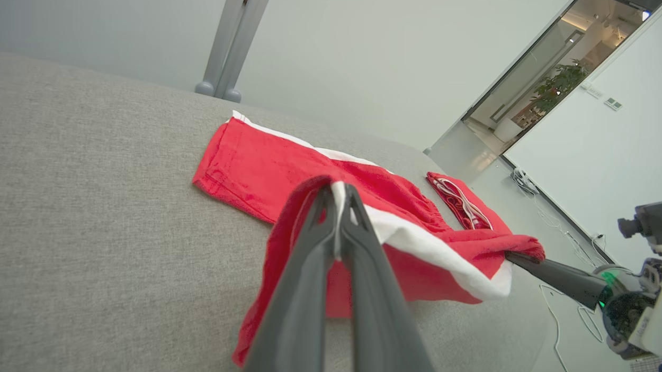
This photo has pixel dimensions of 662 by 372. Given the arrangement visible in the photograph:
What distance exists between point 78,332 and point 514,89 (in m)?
5.189

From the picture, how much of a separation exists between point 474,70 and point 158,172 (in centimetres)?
109.1

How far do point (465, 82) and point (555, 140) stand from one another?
126.40 inches

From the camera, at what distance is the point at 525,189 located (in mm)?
3143

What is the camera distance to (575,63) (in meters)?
3.398

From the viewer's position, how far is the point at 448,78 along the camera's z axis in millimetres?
925

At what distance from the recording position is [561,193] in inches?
119.65

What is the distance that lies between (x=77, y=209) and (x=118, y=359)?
10.0 cm

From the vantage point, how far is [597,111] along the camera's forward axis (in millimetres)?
2882

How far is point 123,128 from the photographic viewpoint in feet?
0.752

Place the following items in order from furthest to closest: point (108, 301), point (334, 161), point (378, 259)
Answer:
point (334, 161)
point (108, 301)
point (378, 259)

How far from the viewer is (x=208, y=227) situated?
0.677 feet

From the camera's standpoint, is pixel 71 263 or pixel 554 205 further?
pixel 554 205

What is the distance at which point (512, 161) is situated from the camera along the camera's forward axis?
3568 mm

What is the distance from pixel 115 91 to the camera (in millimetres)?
263

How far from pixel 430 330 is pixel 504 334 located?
15.7 cm

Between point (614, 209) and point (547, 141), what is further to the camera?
point (547, 141)

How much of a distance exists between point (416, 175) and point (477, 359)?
0.329 m

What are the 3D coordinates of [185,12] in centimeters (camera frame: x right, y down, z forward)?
(-28.7, -34.2, 48.4)

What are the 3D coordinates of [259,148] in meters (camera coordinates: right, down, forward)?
(-0.085, -0.045, 0.304)

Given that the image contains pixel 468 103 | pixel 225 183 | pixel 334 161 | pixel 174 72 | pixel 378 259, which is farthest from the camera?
pixel 468 103

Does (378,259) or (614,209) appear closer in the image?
(378,259)

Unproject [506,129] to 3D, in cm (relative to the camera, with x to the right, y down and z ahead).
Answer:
(278.3, -89.5, 403.4)
